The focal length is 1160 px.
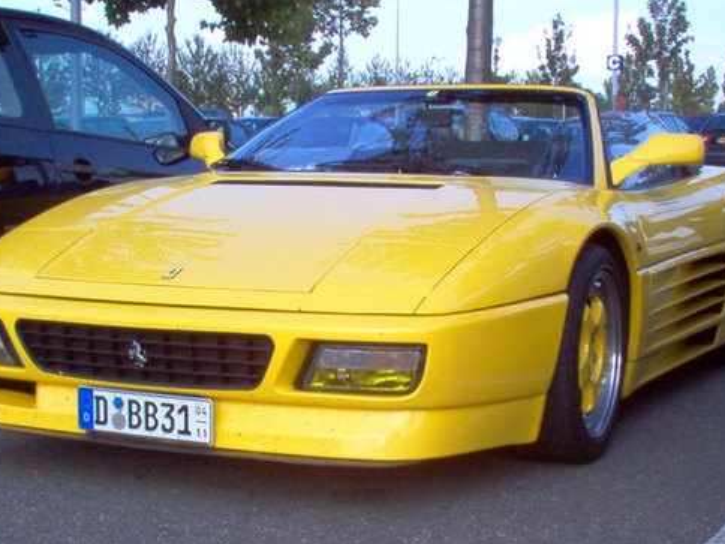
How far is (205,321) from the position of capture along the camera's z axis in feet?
9.97

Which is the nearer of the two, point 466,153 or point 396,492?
point 396,492

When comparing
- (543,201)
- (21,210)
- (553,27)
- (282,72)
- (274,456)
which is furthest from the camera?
(553,27)

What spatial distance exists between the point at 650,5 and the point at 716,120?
93.1 ft

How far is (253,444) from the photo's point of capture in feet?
10.0

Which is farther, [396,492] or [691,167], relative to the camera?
[691,167]

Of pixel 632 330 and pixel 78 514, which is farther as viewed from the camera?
pixel 632 330

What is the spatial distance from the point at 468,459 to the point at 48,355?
1337 millimetres

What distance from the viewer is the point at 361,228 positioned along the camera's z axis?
344 centimetres

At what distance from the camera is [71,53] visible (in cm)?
536

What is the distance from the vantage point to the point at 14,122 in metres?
4.90

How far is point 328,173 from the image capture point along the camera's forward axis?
13.9 ft

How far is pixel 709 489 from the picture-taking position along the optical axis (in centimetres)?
343

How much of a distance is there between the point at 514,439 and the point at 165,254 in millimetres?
1141

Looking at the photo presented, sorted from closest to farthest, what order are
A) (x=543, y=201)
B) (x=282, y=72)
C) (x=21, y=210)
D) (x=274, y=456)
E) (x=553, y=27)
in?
(x=274, y=456) → (x=543, y=201) → (x=21, y=210) → (x=282, y=72) → (x=553, y=27)

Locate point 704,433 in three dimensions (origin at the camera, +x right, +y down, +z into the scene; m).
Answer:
(1.21, 0.57, 4.12)

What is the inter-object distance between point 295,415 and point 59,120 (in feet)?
8.55

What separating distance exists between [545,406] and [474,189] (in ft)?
2.71

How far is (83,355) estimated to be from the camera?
3.23 m

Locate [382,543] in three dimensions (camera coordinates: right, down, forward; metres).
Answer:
(0.05, 0.68, 2.93)

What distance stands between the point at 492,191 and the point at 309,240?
0.77 meters

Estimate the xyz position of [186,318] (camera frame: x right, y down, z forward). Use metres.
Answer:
(-0.46, 0.12, 3.06)

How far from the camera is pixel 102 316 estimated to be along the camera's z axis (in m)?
3.14
